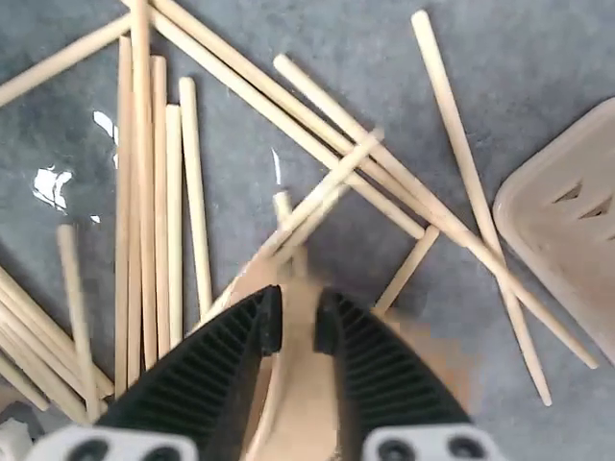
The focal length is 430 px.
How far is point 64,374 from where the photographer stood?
212mm

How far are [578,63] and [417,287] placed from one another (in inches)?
4.30

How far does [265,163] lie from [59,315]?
0.122 metres

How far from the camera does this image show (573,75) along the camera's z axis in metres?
0.165

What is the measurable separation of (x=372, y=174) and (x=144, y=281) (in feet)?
0.360

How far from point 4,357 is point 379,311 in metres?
0.183

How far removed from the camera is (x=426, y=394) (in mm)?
89

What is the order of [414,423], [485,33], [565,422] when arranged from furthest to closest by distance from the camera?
[565,422] > [485,33] > [414,423]

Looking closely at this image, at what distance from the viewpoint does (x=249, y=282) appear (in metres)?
0.189

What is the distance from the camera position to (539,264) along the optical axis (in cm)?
19.3

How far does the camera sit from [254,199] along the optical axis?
7.21 inches

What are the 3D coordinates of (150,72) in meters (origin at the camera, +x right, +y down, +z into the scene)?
(-0.063, -0.059, 0.163)

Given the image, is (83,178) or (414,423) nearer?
(414,423)

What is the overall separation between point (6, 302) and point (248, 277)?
11.1cm

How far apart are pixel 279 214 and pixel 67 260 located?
9.6cm

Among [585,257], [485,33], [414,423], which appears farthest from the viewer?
[585,257]

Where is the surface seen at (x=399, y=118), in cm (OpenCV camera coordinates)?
(3.2, -4.4, 17.1)

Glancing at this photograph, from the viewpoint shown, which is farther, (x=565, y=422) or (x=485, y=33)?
(x=565, y=422)

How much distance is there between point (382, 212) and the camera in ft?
0.608

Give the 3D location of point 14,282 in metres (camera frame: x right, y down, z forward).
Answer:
(-0.135, 0.023, 0.194)

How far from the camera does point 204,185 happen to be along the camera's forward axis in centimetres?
18.1

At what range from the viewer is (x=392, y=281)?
19.6 centimetres

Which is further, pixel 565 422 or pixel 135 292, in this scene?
pixel 565 422
